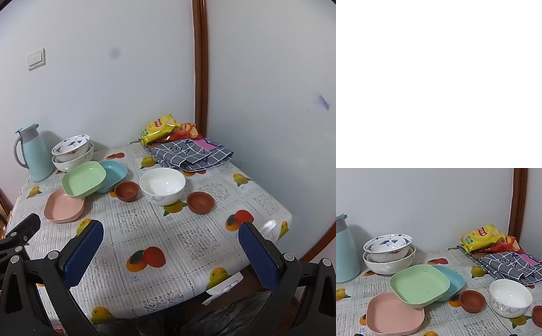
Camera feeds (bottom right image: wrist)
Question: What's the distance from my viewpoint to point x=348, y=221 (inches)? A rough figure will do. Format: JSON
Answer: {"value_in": 23}

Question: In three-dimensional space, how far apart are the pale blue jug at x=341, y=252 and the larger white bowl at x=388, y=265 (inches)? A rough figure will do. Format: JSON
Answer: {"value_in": 7}

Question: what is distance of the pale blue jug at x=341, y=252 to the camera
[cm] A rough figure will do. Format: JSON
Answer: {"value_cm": 49}

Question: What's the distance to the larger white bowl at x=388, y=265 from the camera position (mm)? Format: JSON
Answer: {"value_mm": 501}

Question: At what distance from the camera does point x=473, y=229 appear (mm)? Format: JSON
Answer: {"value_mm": 814}

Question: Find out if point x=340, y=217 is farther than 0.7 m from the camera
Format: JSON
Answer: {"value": false}

